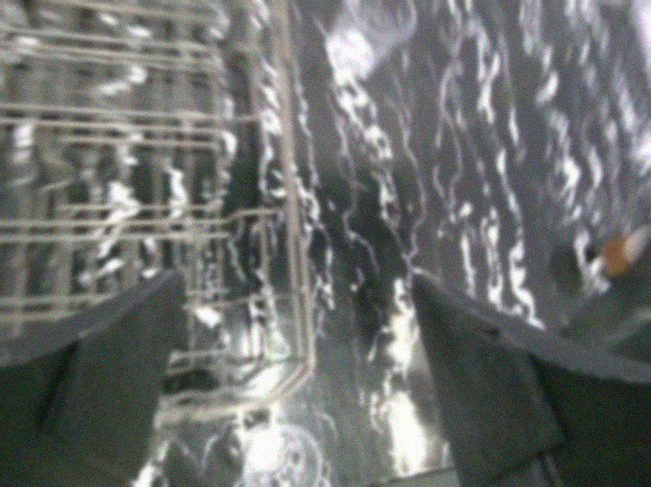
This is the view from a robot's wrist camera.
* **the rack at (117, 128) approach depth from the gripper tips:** 11 inches
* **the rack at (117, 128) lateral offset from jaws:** 8 inches left
